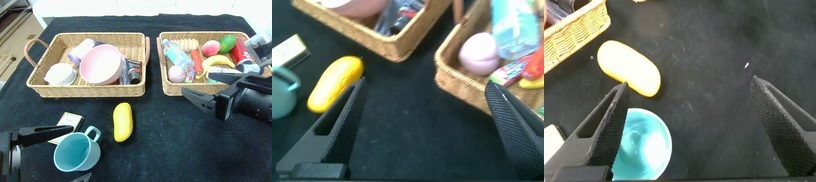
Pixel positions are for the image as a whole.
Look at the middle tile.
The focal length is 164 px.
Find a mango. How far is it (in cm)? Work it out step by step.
Pixel: (334, 83)
Edge pixels: (307, 107), (359, 58)
Span in the image = sqrt((359 - 307)^2 + (107 - 58)^2) = 71 px
Real span ≈ 12.7 cm
Distance = focal length * real span / span in the image = 164 * 12.7 / 71 = 29.3 cm
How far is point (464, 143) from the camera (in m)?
0.254
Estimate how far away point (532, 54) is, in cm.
26.2
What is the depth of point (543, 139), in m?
0.076
